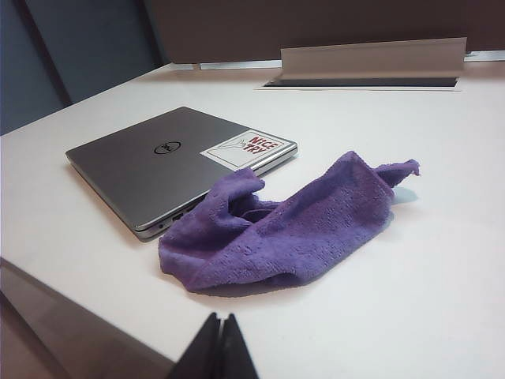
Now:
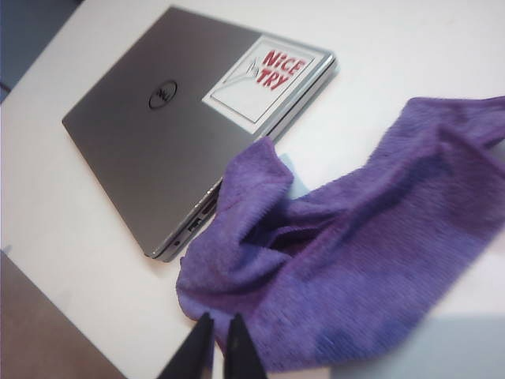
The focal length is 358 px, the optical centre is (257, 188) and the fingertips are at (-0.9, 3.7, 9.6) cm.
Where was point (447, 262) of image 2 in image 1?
[350, 237]
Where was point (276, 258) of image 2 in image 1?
[245, 222]
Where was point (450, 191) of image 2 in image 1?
[355, 196]
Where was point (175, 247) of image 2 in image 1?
[158, 229]
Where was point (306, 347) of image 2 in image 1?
[259, 263]
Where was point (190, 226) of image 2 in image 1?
[174, 217]
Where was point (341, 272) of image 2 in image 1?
[285, 236]
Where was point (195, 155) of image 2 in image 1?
[188, 178]
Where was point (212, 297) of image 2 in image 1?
[186, 250]
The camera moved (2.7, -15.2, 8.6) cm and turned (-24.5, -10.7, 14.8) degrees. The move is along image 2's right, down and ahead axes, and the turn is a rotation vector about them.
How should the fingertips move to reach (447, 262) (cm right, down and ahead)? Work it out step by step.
Match in image 1: (350, 237)
Lens distortion: small
Without the rotation = (350, 237) rotated by (24.5, 10.7, -14.8) degrees = (423, 41)
Parallax in y = 41 - 262 = -221 px
Pixels from centre = 41 - 188 = -147 px
Depth = (focal length * move down - pixels from centre * move ahead) / parallax = (358 * (-15.2) - (-147) * 8.6) / (-221) = (-5441.6 - (-1264.2)) / (-221) = -4177.4 / (-221) = 18.9 cm
Right of the camera = (x - centre x) * depth / focal length = (447 - 257) * 18.9 / 358 = 10.0 cm
Down from the camera = (y - centre y) * depth / focal length = (262 - 188) * 18.9 / 358 = 3.9 cm
Offset = (right, down, depth) - fingertips = (10.0, 3.9, 18.9) - (-0.9, 3.7, 9.6) = (10.9, 0.2, 9.3) cm
Between the fingers? no
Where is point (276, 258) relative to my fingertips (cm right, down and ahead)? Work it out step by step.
Match in image 1: (245, 222)
Lens distortion: small
Without the rotation = (245, 222) rotated by (24.5, 10.7, -14.8) degrees = (303, 58)
Parallax in y = 58 - 258 = -200 px
Pixels from centre = 58 - 188 = -130 px
Depth = (focal length * move down - pixels from centre * move ahead) / parallax = (358 * (-15.2) - (-130) * 8.6) / (-200) = (-5441.6 - (-1118)) / (-200) = -4323.6 / (-200) = 21.6 cm
Right of the camera = (x - centre x) * depth / focal length = (276 - 257) * 21.6 / 358 = 1.1 cm
Down from the camera = (y - centre y) * depth / focal length = (258 - 188) * 21.6 / 358 = 4.2 cm
Offset = (right, down, depth) - fingertips = (1.1, 4.2, 21.6) - (-0.9, 3.7, 9.6) = (2.0, 0.5, 12.0) cm
Between the fingers? no
